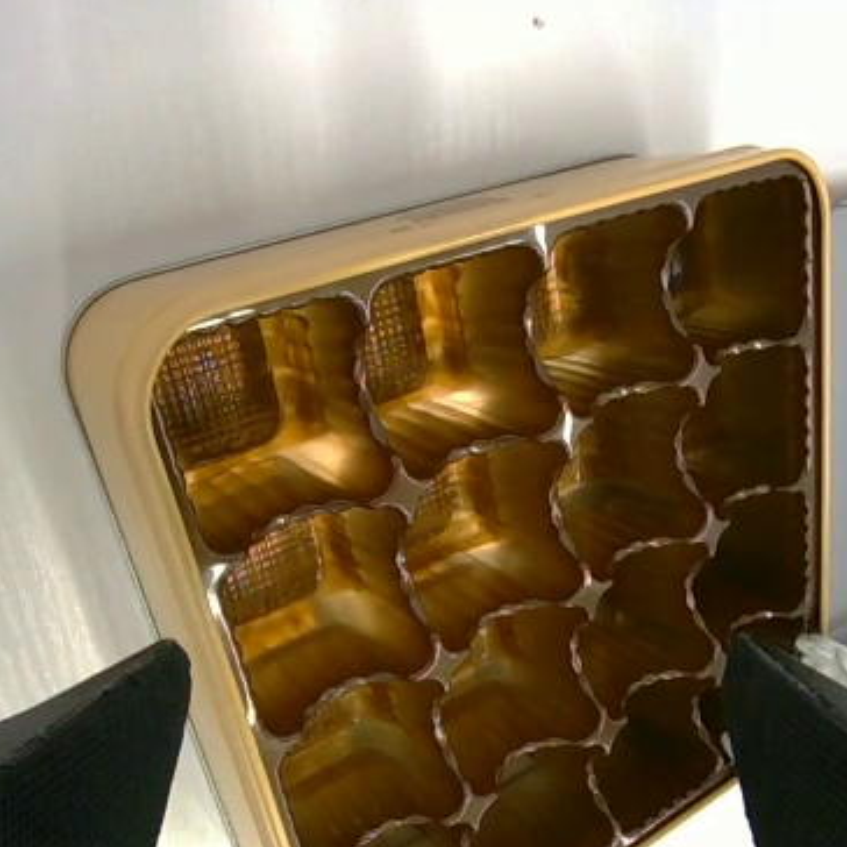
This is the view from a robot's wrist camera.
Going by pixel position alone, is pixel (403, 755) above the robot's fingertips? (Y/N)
N
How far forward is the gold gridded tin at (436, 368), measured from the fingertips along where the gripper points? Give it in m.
0.10
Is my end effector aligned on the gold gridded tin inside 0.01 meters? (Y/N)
N
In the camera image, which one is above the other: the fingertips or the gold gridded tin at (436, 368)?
the gold gridded tin at (436, 368)
